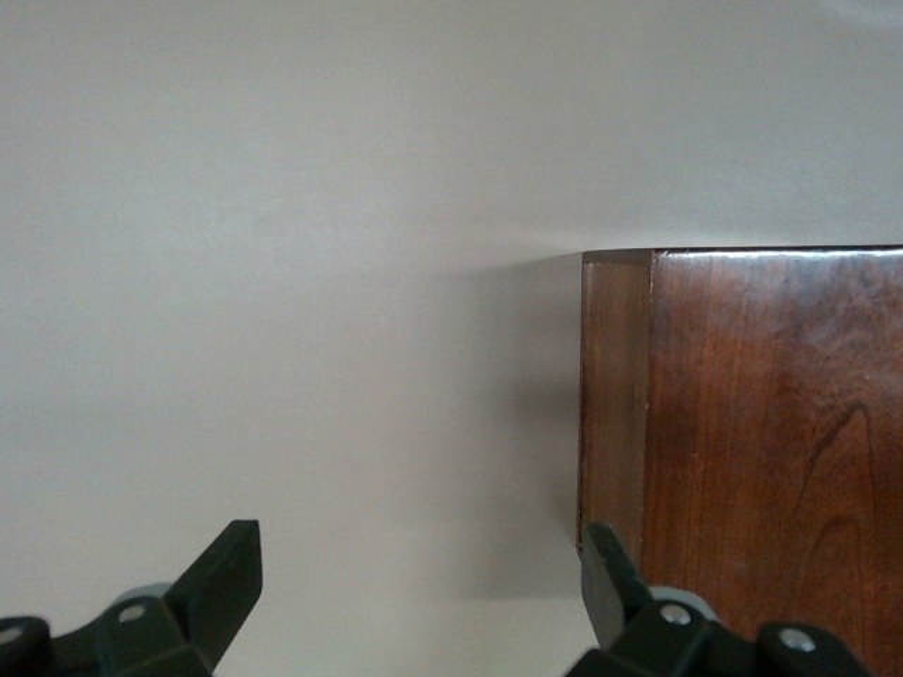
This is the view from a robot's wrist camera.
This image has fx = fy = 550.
<question>what's the forward distance to the reddish-brown wooden box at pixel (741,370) from the fingertips along the gripper's pointing direction
1) 477 mm
2) 971 mm
3) 115 mm
4) 234 mm</question>
<answer>4</answer>
<question>My fingers vs the reddish-brown wooden box: how far apart, left to right?
1) 217 mm left
2) 217 mm right</question>
<answer>2</answer>
<question>How much do I need to move up or down, in my own frame, to center the gripper on the reddish-brown wooden box?
1) 23 mm down
2) 23 mm up</question>
<answer>2</answer>
